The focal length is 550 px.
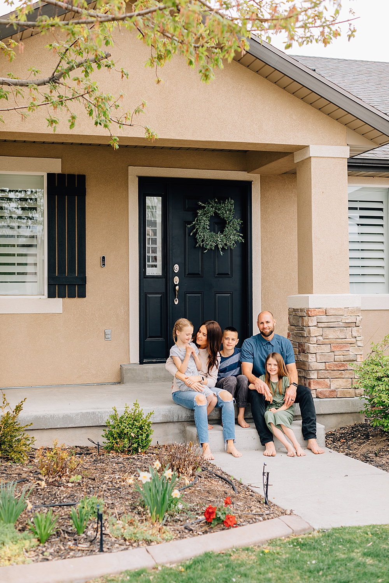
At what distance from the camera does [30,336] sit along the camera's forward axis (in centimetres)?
665

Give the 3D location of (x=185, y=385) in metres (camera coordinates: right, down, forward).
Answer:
(-0.09, 0.92, 5.34)

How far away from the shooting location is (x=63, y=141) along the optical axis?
567 cm

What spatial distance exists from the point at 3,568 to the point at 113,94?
13.7 feet

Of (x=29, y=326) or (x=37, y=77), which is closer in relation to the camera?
(x=37, y=77)

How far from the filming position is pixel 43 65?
519 centimetres

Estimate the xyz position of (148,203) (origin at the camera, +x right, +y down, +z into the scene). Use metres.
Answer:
(-0.61, -1.16, 7.24)

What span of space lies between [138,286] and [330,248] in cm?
248

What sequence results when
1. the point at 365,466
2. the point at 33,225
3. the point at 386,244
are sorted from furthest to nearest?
the point at 386,244 → the point at 33,225 → the point at 365,466

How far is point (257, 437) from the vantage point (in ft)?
17.6

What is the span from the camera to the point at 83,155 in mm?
6949

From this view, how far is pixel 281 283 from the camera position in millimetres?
7613

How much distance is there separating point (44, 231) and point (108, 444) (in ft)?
10.1

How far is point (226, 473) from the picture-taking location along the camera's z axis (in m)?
4.54

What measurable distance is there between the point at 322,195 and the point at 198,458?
318 centimetres

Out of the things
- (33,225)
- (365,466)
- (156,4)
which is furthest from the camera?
(33,225)

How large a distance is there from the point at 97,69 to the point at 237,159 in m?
2.65

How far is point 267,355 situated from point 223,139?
2.26 m

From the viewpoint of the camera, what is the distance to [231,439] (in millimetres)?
5109

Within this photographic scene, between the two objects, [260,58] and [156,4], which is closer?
[156,4]

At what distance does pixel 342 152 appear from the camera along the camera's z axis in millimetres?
6066

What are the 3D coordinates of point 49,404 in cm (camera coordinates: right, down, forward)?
(-144, 113, 549)
